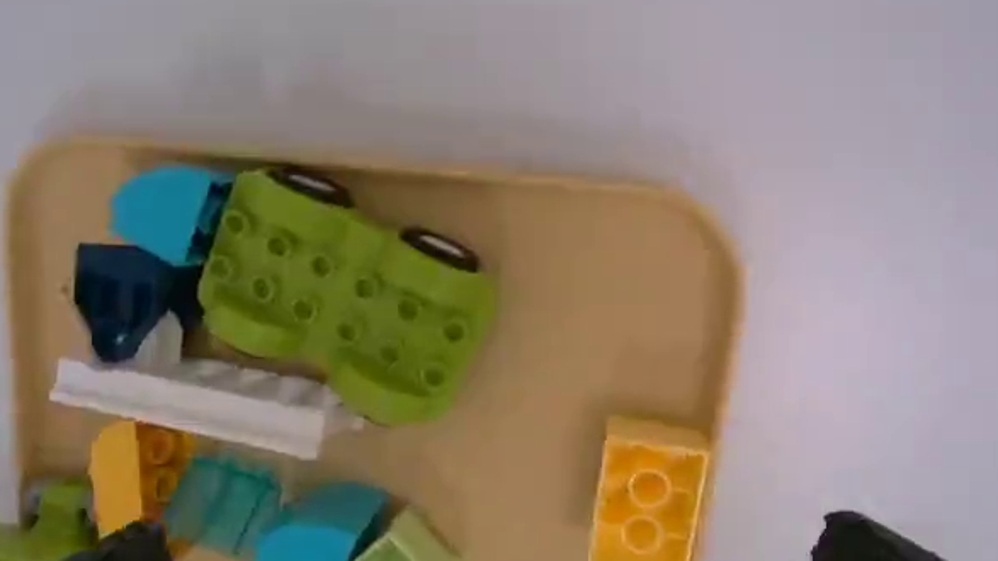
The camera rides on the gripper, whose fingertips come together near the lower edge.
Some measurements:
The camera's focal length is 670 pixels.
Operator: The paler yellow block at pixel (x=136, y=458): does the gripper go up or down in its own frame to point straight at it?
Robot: Down
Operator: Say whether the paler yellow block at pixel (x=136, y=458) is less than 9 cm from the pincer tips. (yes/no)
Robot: No
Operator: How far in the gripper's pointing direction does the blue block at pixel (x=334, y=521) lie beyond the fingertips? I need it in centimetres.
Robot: 10.6 cm
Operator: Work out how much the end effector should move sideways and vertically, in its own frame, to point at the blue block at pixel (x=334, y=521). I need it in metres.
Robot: Left by 0.057 m / down by 0.096 m
